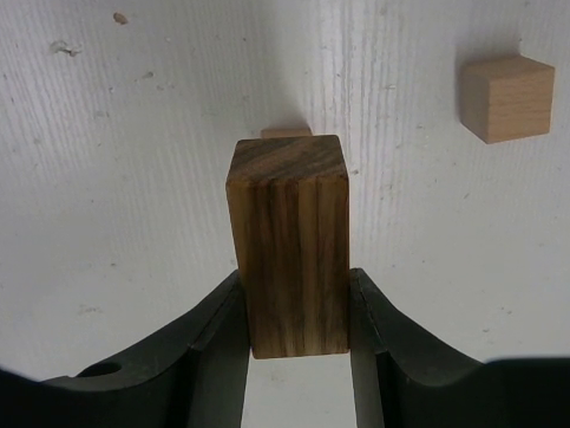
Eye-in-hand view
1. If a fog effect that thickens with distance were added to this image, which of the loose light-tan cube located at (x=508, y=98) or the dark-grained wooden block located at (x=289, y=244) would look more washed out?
the loose light-tan cube
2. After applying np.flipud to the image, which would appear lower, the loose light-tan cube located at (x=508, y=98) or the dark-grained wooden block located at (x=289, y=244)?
the loose light-tan cube
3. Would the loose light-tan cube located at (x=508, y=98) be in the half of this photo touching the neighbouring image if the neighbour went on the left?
no
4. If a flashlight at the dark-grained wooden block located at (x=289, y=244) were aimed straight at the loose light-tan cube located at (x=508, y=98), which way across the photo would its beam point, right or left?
right
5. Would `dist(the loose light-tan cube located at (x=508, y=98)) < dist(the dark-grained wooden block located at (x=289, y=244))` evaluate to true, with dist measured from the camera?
no
